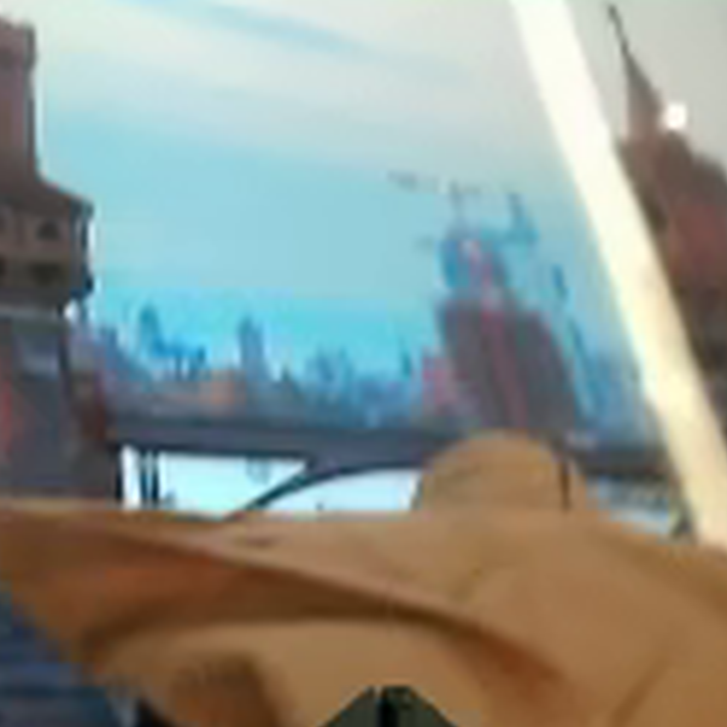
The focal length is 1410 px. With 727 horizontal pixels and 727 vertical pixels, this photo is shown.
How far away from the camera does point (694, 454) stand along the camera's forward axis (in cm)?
57.0

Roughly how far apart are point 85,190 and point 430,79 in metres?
0.193

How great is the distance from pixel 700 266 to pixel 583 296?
0.246ft

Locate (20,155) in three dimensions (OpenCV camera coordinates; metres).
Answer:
(-0.126, -0.076, 0.523)

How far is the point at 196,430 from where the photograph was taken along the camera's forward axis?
482mm

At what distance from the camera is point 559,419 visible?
55.2cm

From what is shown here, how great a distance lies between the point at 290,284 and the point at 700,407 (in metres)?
0.181

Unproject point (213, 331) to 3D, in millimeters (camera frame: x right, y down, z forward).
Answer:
(-54, -12, 514)

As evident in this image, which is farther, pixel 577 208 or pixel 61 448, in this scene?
pixel 577 208

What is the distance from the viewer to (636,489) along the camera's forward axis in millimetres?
546

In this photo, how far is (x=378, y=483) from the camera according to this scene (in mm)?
498

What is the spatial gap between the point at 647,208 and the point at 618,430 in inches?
5.42

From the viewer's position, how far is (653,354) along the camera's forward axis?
597 mm

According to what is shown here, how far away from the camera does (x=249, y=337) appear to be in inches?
20.37

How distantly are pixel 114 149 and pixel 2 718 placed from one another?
240 mm

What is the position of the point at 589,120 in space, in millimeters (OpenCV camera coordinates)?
(107, -115, 680)

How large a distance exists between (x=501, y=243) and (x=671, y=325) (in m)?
0.083

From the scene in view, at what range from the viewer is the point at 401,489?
50.1cm

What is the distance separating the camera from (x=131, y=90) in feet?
1.880
